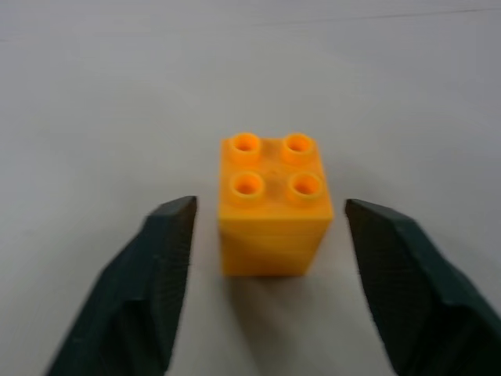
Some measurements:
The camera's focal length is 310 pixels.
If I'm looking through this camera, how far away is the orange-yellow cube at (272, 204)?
I'd say 8.6 cm.

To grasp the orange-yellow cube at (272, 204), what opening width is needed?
Probably around 3.2 cm.

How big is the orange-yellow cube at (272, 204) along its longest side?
4.6 cm end to end.

